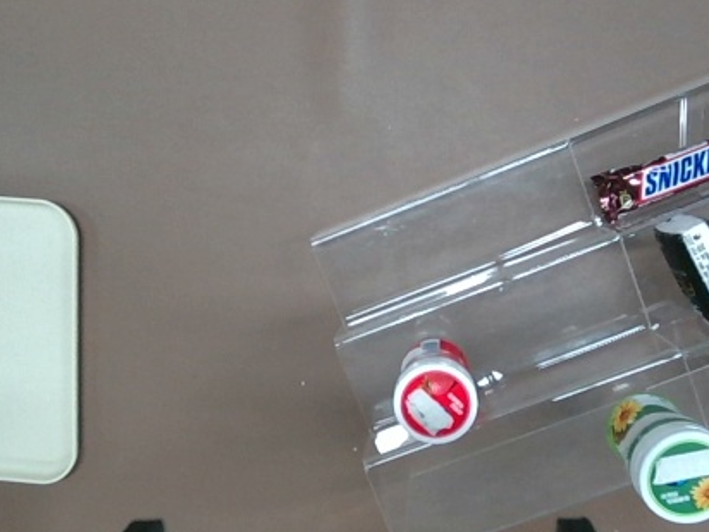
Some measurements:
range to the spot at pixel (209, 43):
58.5 cm
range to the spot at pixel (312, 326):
59.8 cm
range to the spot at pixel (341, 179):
58.1 cm
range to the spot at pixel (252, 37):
58.0 cm
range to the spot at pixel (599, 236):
55.0 cm
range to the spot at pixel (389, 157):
57.4 cm
